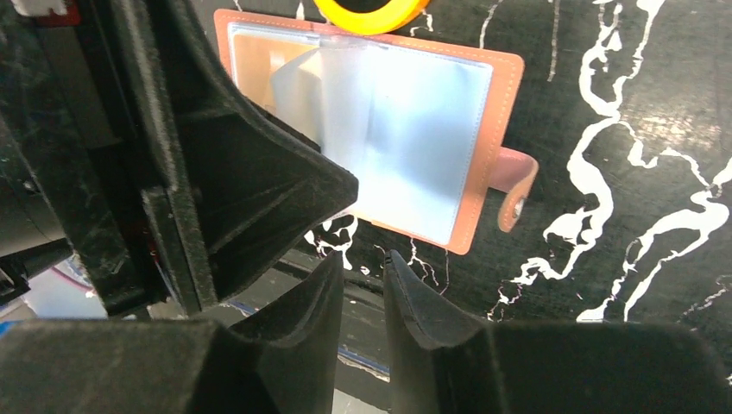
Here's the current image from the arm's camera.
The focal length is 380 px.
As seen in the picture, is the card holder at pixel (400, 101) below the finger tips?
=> nope
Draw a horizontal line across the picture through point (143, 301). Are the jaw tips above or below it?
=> above
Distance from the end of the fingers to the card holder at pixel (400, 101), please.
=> 79 mm
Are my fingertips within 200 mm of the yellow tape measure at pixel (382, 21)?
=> yep
